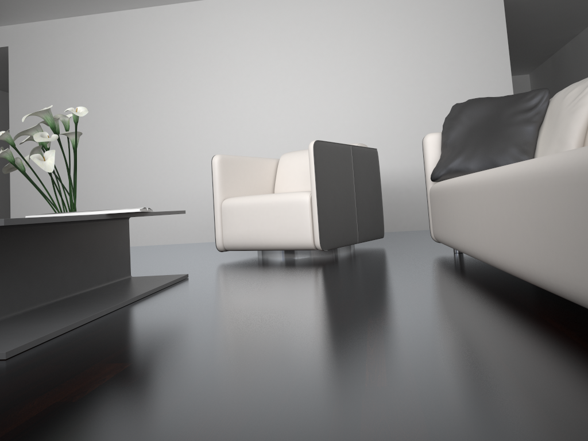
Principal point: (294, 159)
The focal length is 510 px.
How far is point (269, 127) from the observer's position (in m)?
5.05

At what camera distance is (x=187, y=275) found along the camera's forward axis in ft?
7.76

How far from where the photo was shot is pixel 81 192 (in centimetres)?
531

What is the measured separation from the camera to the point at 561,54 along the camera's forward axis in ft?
23.3

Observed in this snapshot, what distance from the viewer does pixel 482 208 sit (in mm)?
1650

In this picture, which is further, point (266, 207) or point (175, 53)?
point (175, 53)

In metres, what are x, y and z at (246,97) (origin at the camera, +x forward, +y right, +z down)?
(5.11, -0.49, -0.63)

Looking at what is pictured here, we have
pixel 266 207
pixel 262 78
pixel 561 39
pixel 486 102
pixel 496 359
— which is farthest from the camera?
pixel 561 39

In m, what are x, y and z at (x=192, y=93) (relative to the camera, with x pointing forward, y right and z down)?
(5.21, -1.05, -0.68)

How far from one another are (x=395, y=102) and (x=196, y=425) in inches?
174

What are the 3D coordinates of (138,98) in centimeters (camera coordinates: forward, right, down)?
(529, -163, -64)

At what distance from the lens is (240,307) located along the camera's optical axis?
1566 mm

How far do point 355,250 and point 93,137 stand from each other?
341 centimetres

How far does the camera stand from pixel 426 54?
4.87 meters

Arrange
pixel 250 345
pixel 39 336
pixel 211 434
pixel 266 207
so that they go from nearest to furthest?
pixel 211 434 < pixel 250 345 < pixel 39 336 < pixel 266 207

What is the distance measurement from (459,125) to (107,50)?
4.07 meters

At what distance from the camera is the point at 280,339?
1.15 m

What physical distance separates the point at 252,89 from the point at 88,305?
3.64m

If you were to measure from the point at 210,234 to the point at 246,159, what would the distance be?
190 cm

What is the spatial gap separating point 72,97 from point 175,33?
1318mm

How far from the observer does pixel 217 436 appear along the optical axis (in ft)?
2.23

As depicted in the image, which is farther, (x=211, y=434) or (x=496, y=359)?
(x=496, y=359)

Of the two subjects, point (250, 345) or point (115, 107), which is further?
point (115, 107)
